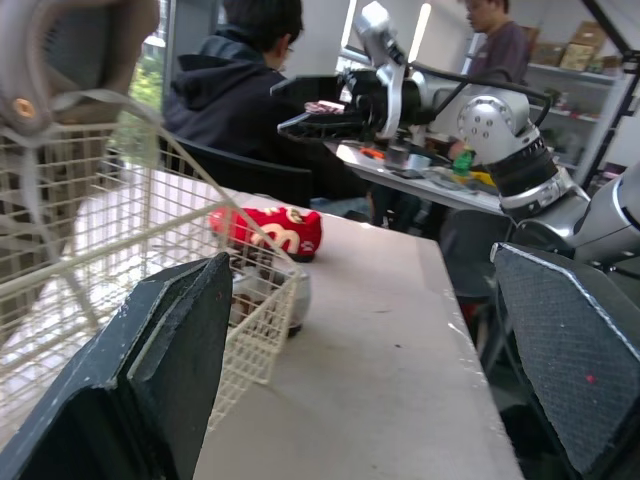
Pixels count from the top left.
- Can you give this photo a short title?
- Robot Workspace in a Lab
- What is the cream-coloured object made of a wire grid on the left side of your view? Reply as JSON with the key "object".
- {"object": "wire basket"}
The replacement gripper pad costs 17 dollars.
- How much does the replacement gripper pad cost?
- 17 dollars
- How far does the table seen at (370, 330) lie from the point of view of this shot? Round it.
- approx. 44 centimetres
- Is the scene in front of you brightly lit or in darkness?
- Brightly lit
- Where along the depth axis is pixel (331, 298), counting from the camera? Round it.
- approx. 48 centimetres
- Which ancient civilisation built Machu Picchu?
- Machu Picchu was built by the Inca civilisation, though in the 15th century rather than in ancient times.
